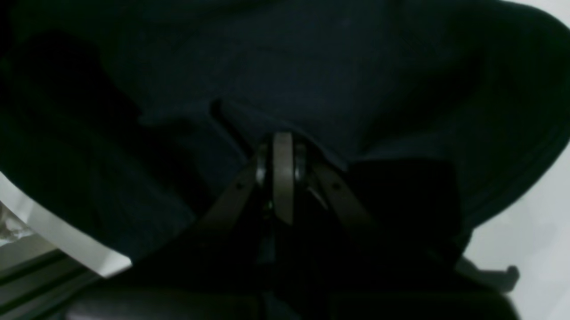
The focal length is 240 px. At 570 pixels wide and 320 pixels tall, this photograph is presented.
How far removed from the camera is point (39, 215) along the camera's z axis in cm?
20.9

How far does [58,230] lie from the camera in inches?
8.09

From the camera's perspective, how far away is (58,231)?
0.675 feet

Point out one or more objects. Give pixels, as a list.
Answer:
- fabric (311, 79)
